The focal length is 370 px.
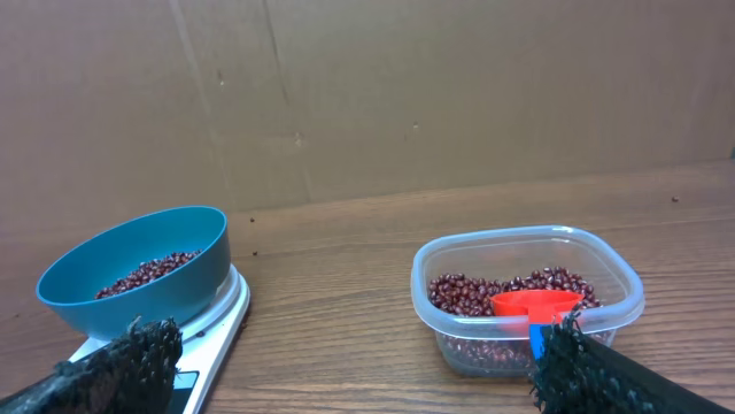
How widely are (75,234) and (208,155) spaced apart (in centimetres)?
31.5

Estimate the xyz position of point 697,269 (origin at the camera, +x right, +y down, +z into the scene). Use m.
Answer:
(0.324, 0.063, 0.358)

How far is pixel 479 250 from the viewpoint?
0.34m

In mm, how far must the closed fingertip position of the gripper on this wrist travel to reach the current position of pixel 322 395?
237

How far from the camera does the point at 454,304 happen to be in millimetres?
314

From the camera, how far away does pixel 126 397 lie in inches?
2.99

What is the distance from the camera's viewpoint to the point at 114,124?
0.62m

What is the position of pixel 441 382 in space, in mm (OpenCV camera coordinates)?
(60, 139, 291)

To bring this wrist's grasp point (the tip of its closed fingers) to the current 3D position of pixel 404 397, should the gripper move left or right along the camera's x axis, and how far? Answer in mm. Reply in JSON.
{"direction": "right", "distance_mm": 31}

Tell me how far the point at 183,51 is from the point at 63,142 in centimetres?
29.3

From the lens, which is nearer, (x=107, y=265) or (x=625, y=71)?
(x=107, y=265)

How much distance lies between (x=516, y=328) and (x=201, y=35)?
1.857ft

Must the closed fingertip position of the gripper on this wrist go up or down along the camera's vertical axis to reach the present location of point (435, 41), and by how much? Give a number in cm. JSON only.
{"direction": "up", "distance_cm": 26.4}

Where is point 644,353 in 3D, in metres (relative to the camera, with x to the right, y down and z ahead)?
(0.217, 0.115, 0.285)

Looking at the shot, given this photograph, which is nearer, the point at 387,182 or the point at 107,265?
the point at 107,265

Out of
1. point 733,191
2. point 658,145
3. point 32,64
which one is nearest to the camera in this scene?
point 733,191

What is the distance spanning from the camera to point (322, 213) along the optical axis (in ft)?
1.98

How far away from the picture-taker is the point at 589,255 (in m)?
0.31

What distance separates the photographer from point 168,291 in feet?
1.01

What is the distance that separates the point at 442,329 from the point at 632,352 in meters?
0.16

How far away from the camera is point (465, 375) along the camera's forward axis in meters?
0.29

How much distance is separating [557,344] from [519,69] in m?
0.52

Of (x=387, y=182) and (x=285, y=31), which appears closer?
(x=285, y=31)

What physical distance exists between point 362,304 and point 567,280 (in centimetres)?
19.5

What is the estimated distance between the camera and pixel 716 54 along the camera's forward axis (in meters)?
0.50

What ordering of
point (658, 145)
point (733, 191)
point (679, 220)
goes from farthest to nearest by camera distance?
point (658, 145)
point (733, 191)
point (679, 220)

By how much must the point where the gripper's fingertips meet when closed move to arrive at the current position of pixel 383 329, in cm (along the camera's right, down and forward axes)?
(1.8, 8.2, 25.7)
